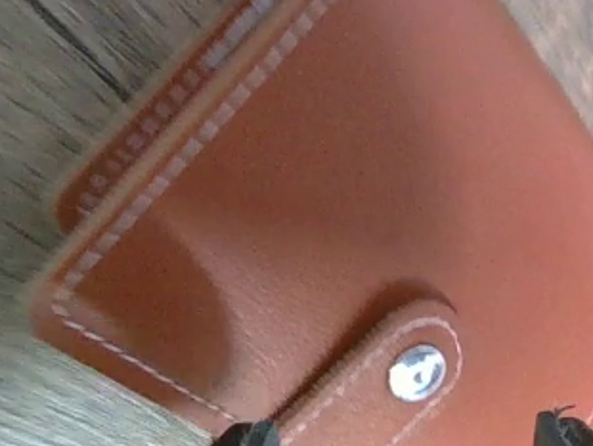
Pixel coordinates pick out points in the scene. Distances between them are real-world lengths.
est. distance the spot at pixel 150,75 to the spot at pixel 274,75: 2.1 centimetres
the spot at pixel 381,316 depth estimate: 11.4 centimetres
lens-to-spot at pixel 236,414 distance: 11.1 centimetres
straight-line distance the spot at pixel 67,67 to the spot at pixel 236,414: 5.3 centimetres
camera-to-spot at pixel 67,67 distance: 10.4 centimetres
